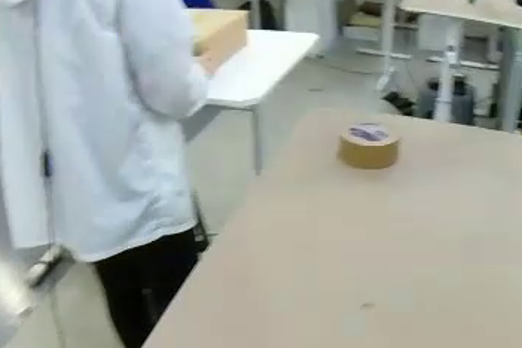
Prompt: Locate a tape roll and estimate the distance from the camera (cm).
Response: 371,147, 92.1 centimeters

